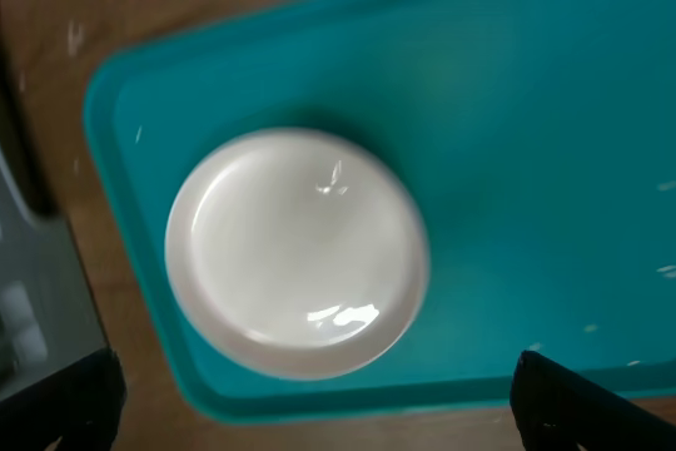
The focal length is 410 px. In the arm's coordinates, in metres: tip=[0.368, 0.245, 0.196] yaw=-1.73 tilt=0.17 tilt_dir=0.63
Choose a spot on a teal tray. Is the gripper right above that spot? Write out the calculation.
Teal tray: at (532, 105)
Going straight down, the gripper lands at: (352, 189)
Gap right in the image ≈ 0.111 m
Gap up in the image ≈ 0.056 m
Image right, in the arm's axes = (cos(yaw), sin(yaw)) = (cos(-1.73), sin(-1.73)) = (-0.159, -0.987)
Image up, in the arm's axes = (-sin(yaw), cos(yaw)) = (0.987, -0.159)
Move = gap right × image right + gap up × image up = 0.111 × (-0.159, -0.987) + 0.056 × (0.987, -0.159) = (0.038, -0.118) m
New position = tip + move = (0.368, 0.245) + (0.038, -0.118) = (0.406, 0.127) m
Distance to move = √(0.038² + (-0.118)²) = 0.124 m
Lined up (within 0.02 m)? 0.124 ≥ 0.02, so no
